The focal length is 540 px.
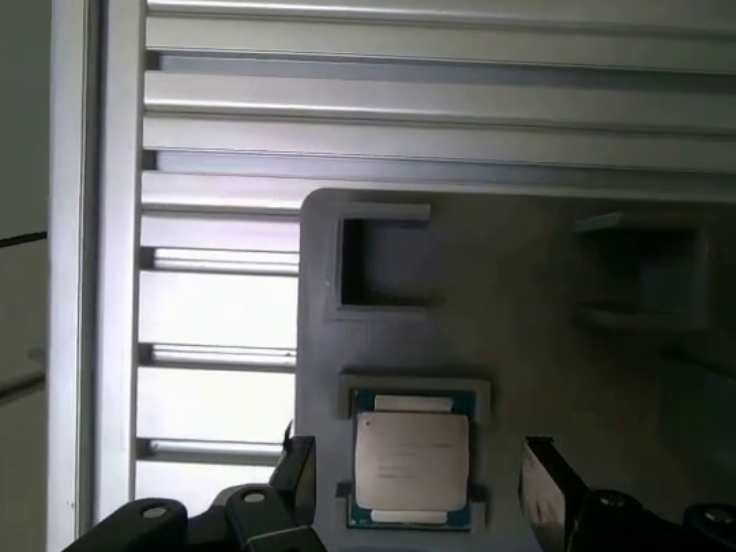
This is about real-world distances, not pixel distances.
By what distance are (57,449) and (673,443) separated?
25.2cm

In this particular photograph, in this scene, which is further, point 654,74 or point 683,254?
point 654,74

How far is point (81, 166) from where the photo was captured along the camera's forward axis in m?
0.219

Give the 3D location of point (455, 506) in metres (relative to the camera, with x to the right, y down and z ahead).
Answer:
(0.033, 0.087, 0.200)

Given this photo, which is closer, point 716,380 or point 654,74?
point 716,380

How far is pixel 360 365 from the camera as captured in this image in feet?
0.696

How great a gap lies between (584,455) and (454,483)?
0.056m

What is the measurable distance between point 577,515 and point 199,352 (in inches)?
6.38

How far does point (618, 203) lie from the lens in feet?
0.696

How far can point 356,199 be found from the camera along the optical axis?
8.41 inches

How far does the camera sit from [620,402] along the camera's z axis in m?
0.212

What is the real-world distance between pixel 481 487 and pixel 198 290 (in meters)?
0.140

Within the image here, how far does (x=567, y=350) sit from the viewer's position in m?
0.211

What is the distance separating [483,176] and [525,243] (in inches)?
1.26

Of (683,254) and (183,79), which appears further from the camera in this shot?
(183,79)

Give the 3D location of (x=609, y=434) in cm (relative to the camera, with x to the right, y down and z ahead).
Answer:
(9.7, 6.4, 21.2)

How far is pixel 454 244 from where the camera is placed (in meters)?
0.212

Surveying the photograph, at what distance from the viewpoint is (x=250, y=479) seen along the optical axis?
0.731 ft

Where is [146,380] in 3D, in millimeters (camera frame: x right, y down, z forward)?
(-91, 43, 222)

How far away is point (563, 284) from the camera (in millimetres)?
211

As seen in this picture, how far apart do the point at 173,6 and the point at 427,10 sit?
102 mm
